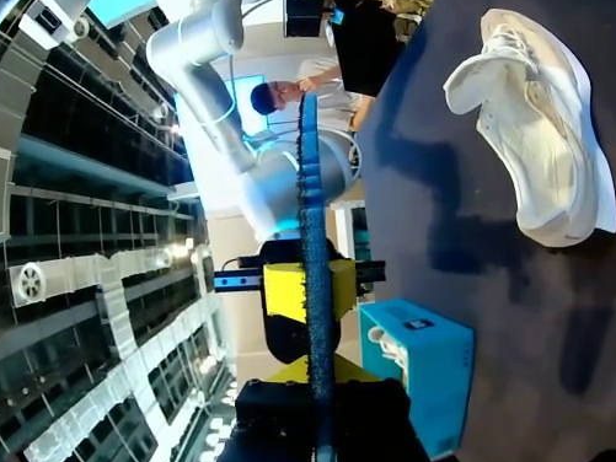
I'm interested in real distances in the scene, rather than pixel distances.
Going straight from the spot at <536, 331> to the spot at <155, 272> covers 676 cm.
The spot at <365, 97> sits 132 cm from the camera.
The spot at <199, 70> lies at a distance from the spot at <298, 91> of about 100 cm.
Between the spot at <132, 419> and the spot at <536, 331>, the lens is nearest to the spot at <536, 331>.
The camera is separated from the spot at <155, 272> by 556 cm.
